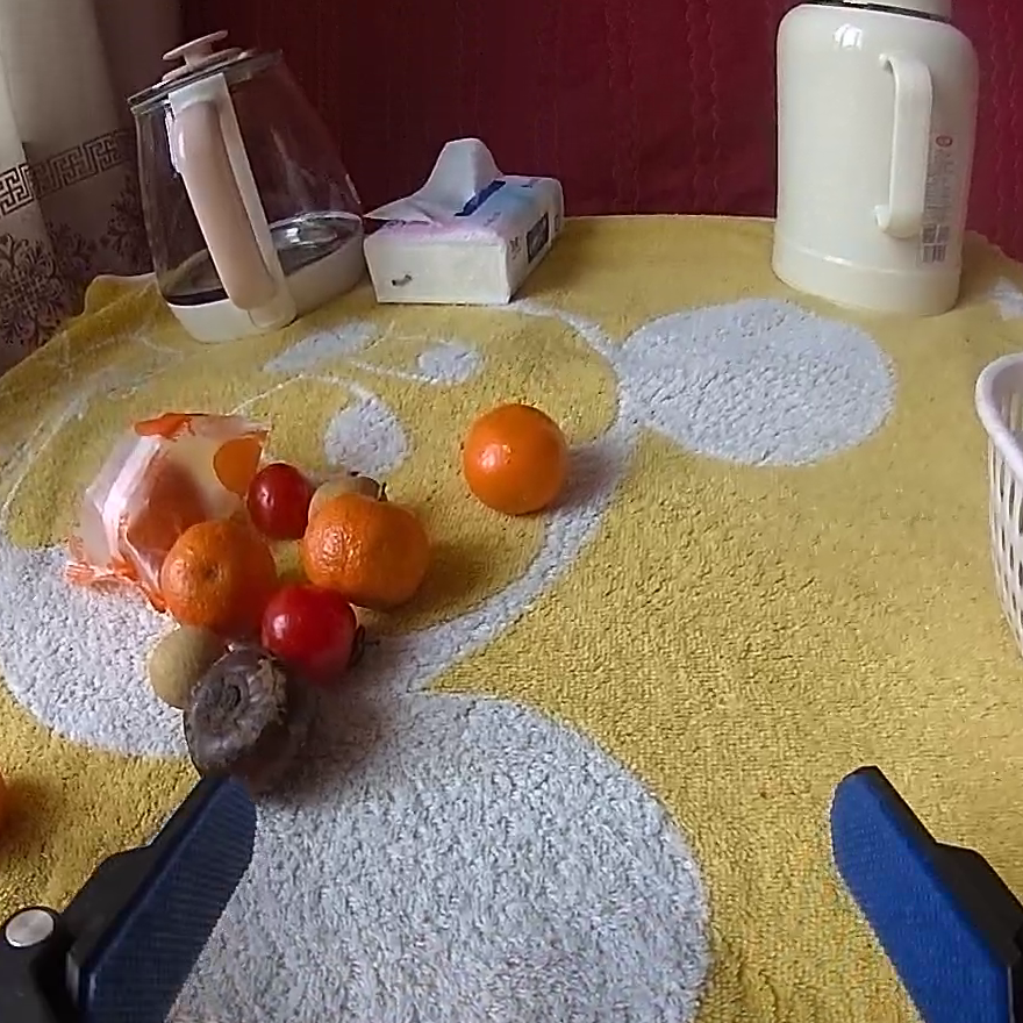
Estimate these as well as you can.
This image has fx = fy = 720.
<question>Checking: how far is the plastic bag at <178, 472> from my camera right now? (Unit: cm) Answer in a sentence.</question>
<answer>Relative to the camera, the plastic bag at <178, 472> sits at a depth of 23.7 cm.</answer>
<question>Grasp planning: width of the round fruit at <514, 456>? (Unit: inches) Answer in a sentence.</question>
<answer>The physical width of the round fruit at <514, 456> comes out to 1.5 in.</answer>
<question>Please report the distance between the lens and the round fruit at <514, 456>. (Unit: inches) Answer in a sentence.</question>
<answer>Looking through the camera, the round fruit at <514, 456> is about 9.5 in away.</answer>
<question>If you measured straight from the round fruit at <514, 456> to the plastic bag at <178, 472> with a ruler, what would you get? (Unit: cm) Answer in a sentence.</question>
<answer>The round fruit at <514, 456> and the plastic bag at <178, 472> sit about 12.3 cm from each other.</answer>
